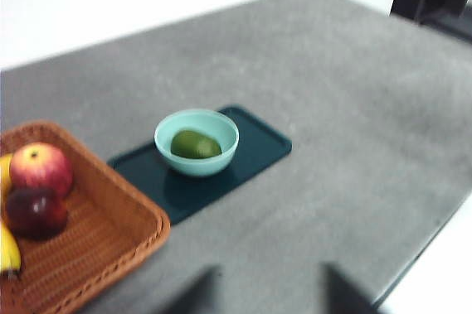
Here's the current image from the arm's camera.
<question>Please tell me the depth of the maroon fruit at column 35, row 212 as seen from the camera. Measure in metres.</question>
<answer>About 0.430 metres.</answer>
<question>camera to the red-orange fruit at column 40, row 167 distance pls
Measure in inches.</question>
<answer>About 18.2 inches.</answer>
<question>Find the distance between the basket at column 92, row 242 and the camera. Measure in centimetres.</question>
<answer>About 47.0 centimetres.</answer>
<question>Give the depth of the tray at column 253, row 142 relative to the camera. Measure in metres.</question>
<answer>About 0.639 metres.</answer>
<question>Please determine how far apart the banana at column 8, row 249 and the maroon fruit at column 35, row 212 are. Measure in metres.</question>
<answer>About 0.047 metres.</answer>
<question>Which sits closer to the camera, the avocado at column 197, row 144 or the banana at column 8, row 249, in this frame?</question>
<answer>The banana.</answer>
